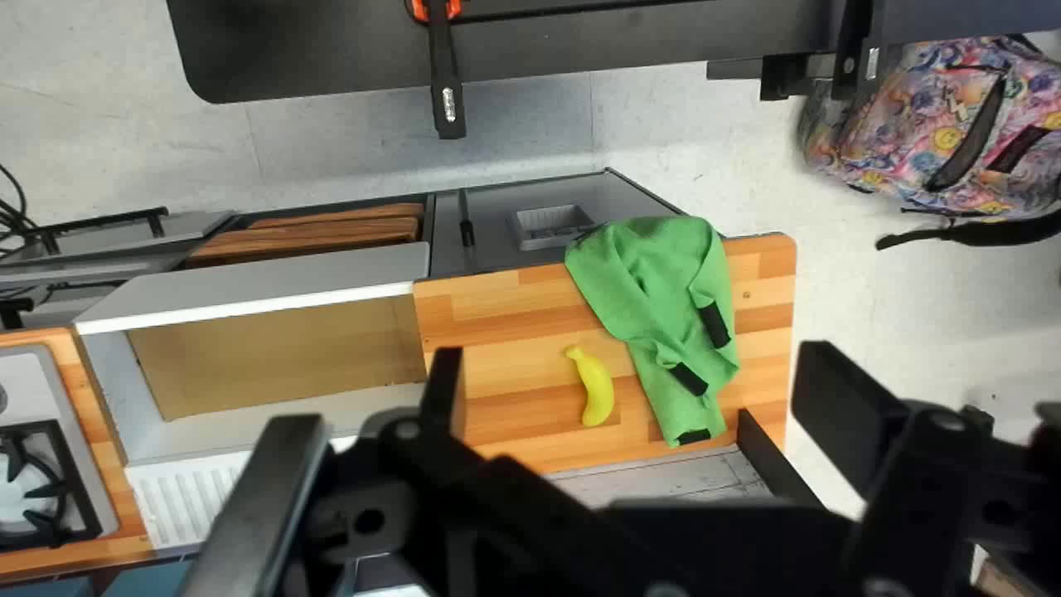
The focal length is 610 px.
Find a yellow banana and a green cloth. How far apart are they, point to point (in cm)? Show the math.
Yellow banana: at (594, 374), depth ≈ 62.0 cm
Green cloth: at (646, 266), depth ≈ 58.4 cm
Gap in the image plane ≈ 11.8 cm
Depth gap = 62.0 - 58.4 = 3.6 cm
Distance = √(gap in the image plane² + depth gap²) = √(11.8² + 3.6²) = 12.3 cm
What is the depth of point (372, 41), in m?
0.383
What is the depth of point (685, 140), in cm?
114.2
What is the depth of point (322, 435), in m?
0.111
